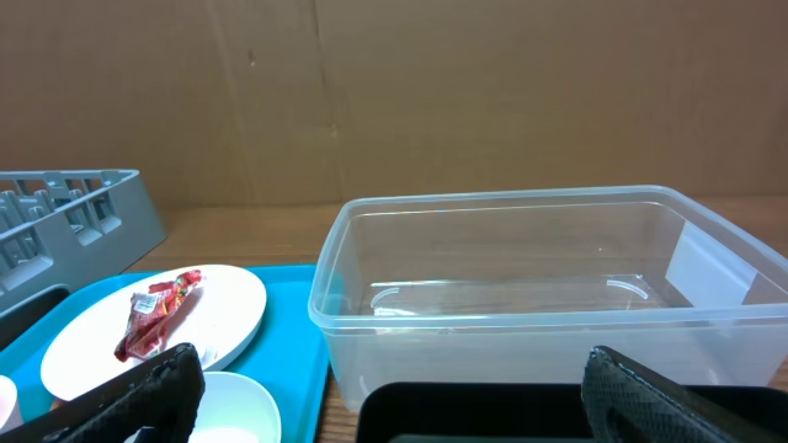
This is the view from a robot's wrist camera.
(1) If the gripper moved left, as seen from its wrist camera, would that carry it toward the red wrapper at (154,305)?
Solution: yes
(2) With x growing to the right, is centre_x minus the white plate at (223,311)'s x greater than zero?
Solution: yes
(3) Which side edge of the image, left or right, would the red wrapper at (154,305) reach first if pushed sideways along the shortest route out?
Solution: left
